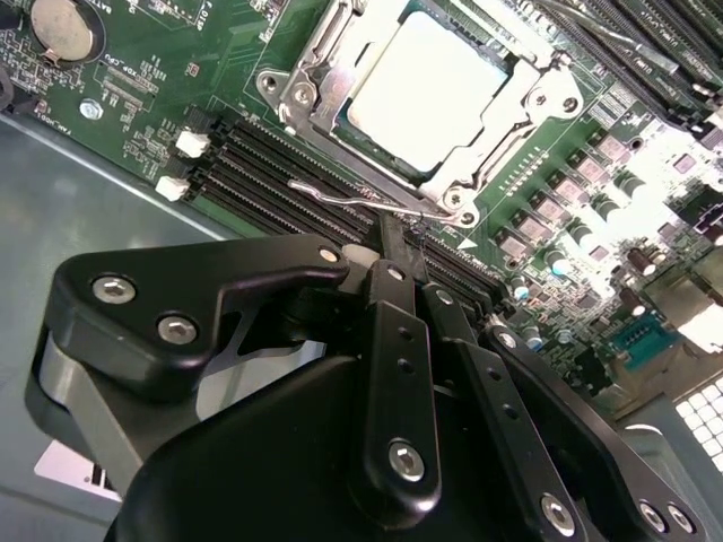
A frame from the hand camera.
Which is closest to the camera between the spot at pixel (160,349) and the spot at pixel (266,279)?
a. the spot at pixel (160,349) b. the spot at pixel (266,279)
-> a
The spot at pixel (495,112) vs the spot at pixel (479,278): is the first one farther from the camera?
a. Yes b. No
-> b
Range to the spot at pixel (679,399)?
a. 7.7 cm b. 12.1 cm c. 4.9 cm d. 19.1 cm
-> d
farther from camera: the spot at pixel (420,40) than the spot at pixel (55,379)?
a. Yes b. No
-> a
what is distance between the spot at pixel (266,279) and the spot at pixel (479,278)
a. 27.8 cm b. 2.7 cm c. 5.9 cm d. 12.8 cm
-> d
